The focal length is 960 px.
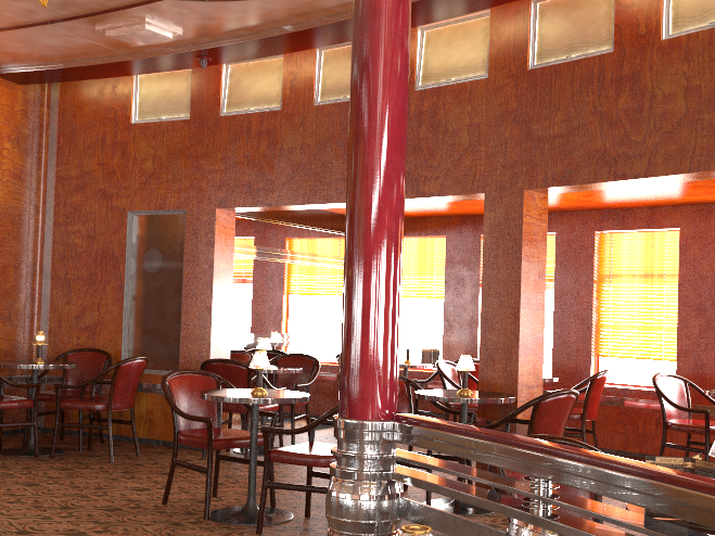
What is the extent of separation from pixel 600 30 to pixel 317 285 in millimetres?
4604

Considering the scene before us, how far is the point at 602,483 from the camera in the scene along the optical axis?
7.78 ft

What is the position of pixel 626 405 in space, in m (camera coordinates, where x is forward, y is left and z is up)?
(8.67, -2.43, -1.24)

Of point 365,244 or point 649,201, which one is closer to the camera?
point 365,244

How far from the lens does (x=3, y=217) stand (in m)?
8.53

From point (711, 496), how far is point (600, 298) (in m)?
7.15

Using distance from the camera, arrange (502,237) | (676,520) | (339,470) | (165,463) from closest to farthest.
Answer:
(676,520)
(339,470)
(502,237)
(165,463)

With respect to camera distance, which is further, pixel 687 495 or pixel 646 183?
pixel 646 183

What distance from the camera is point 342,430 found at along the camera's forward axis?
3265mm

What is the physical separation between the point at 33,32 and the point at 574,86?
3.98 meters

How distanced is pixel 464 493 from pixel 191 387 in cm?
347

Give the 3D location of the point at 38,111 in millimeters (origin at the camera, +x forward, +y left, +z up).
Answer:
(8990, 2966, 1457)

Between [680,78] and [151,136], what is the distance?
4.83m

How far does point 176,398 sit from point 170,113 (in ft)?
11.3

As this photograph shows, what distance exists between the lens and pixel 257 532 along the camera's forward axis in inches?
204

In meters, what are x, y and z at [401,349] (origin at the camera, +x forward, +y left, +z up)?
(10.37, -0.48, -0.88)

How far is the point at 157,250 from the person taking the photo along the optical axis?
8.52m

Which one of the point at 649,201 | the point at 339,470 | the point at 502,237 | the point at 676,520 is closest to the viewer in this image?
the point at 676,520

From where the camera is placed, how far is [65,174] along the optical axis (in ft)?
29.4

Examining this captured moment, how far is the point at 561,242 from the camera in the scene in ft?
30.3

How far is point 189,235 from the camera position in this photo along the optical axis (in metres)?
8.31

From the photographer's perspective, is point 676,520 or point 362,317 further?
point 362,317

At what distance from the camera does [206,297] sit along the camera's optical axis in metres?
8.17
